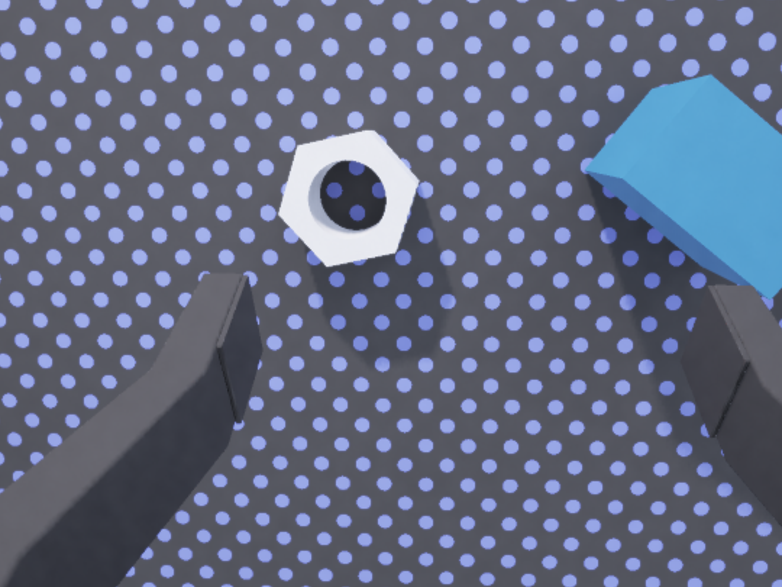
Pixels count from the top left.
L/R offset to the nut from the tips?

Just about 2 inches left.

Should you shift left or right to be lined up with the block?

Right, as far as I can tell.

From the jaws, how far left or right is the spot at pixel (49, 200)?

From here, 6 inches left.

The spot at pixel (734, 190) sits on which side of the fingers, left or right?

It's right for the spot at pixel (734, 190).

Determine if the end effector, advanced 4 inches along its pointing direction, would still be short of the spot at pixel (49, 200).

no

